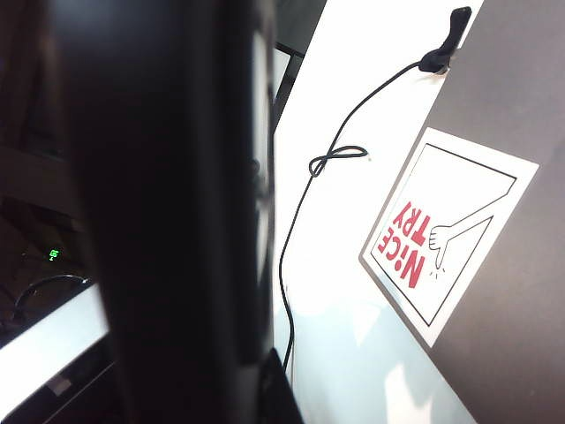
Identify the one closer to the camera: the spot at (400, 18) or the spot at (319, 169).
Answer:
spot at (400, 18)
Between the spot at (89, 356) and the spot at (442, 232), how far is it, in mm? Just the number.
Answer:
166
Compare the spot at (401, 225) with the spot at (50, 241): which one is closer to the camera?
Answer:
spot at (401, 225)
